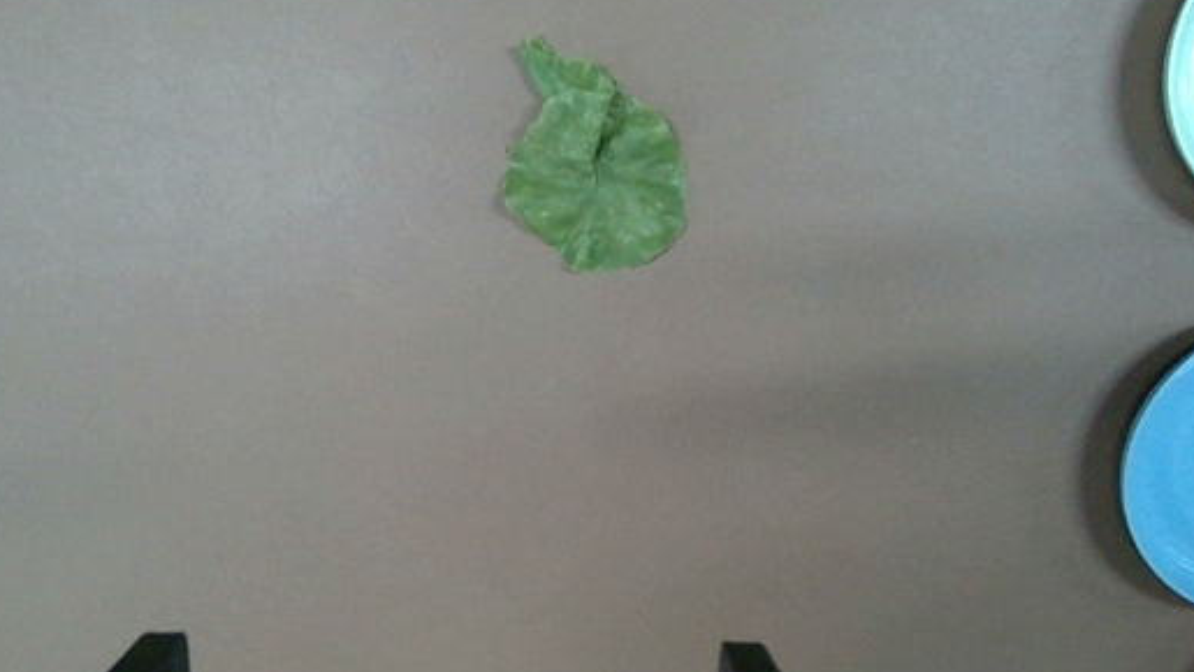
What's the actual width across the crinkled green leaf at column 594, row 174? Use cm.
10.7 cm

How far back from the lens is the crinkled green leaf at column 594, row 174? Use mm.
551 mm

